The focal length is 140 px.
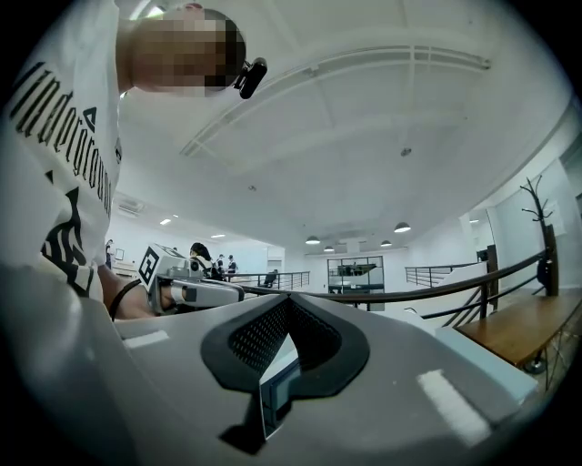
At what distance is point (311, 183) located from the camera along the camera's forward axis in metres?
3.91

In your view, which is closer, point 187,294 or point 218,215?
point 187,294

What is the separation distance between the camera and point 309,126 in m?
2.20

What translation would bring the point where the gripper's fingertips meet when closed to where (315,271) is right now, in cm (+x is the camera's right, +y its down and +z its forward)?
(124.7, 223.5, 686.1)

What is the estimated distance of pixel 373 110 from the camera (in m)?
1.72

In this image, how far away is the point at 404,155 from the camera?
5.716ft

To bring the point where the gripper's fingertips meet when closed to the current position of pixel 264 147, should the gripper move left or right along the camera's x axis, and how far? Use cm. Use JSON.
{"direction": "left", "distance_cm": 58.4}

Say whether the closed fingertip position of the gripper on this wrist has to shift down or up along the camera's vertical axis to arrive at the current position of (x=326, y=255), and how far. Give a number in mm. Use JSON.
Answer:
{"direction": "down", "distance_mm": 1406}

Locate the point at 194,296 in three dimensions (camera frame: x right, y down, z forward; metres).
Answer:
(-0.132, 0.093, 0.153)

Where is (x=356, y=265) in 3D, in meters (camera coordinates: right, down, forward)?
(3.342, 1.930, 6.610)

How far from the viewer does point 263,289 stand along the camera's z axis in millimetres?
1416

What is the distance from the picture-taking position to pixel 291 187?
4138 mm

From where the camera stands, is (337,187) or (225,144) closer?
(225,144)

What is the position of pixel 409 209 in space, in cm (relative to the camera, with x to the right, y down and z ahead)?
(483.1, -74.6, 458.3)

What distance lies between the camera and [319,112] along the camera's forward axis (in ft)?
6.31

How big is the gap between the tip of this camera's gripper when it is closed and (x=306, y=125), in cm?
286.3

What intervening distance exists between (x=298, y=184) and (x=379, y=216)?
388.8 centimetres

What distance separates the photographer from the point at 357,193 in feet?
13.66

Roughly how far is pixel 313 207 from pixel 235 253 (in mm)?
4111

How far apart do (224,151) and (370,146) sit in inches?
127.24

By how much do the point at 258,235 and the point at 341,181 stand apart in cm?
311.9

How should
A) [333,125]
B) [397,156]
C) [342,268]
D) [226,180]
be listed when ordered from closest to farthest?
[333,125]
[397,156]
[226,180]
[342,268]

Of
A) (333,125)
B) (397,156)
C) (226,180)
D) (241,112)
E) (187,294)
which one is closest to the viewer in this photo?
(187,294)

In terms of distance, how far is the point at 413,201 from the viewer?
407.0 cm

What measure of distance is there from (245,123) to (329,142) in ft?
5.50

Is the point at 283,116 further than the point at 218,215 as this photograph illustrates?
No

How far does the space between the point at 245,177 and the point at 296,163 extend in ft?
5.05
